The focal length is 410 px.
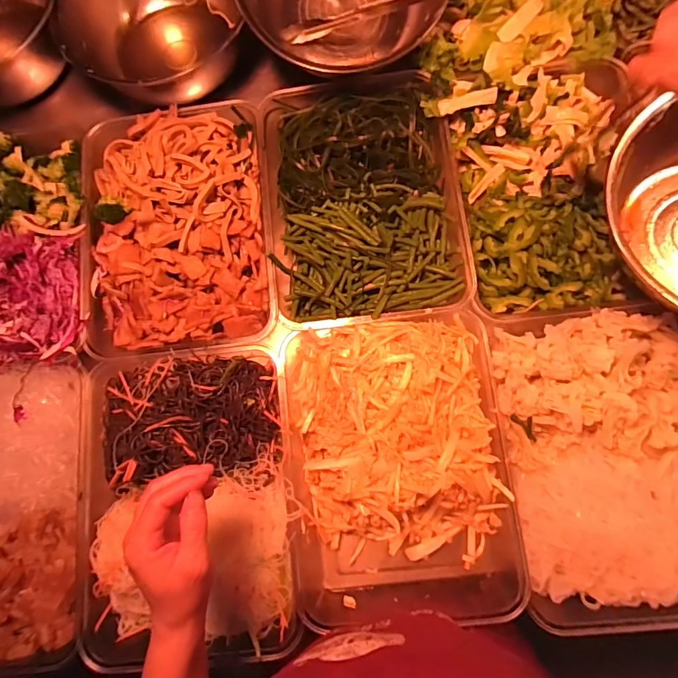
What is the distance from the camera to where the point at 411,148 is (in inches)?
23.07

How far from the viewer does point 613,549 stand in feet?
1.484

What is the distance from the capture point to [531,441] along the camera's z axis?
0.486 metres

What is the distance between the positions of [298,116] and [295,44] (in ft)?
0.375

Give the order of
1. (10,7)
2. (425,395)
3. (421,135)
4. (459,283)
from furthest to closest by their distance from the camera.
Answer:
(10,7) → (421,135) → (459,283) → (425,395)

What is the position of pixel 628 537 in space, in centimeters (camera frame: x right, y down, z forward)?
(31.3, 21.5, 44.9)

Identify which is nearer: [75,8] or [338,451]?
[338,451]

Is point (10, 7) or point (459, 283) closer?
point (459, 283)

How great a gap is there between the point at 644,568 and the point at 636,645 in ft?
3.901

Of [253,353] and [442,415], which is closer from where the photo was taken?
[442,415]

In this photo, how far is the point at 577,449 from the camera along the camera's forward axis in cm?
47.9

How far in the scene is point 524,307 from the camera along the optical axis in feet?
1.752

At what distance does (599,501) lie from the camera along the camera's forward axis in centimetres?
46.0

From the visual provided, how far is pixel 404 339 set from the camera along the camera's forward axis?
0.509 metres

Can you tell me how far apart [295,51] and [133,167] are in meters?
0.291

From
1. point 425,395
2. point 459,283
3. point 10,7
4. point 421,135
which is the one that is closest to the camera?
point 425,395

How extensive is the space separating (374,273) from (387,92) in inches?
10.69

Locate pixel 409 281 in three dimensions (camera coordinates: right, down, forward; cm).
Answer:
(9.1, -7.4, 53.4)

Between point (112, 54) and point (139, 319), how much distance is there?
428 millimetres

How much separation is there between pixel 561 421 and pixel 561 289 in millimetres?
166

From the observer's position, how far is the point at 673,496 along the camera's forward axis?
0.463 m

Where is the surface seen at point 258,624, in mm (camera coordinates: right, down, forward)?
(-90, 319, 464)

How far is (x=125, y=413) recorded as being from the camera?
0.498 m
